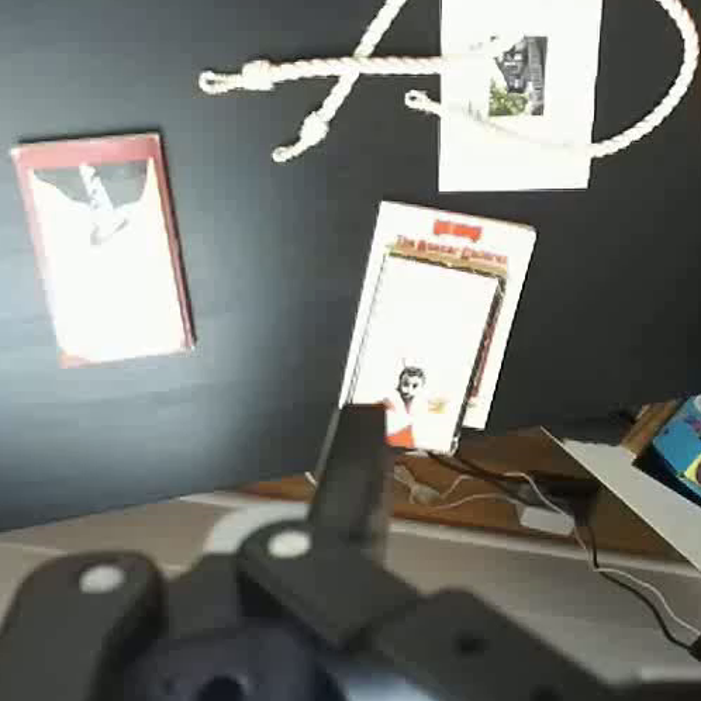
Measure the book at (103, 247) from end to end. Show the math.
True size ≈ 18.5 cm
Edges: (84, 139), (124, 360)
Size in the image = √((124 - 84)² + (360 - 139)²) = 225 px
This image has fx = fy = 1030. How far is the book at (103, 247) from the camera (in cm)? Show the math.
Distance = focal length · true size / size in the image = 1030 · 18.5 / 225 = 84.7 cm
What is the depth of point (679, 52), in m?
0.85
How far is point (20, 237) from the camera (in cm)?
81.5
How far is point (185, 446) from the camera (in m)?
0.92
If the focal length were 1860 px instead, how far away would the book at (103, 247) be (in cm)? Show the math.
Distance = focal length · true size / size in the image = 1860 · 18.5 / 225 = 152.9 cm
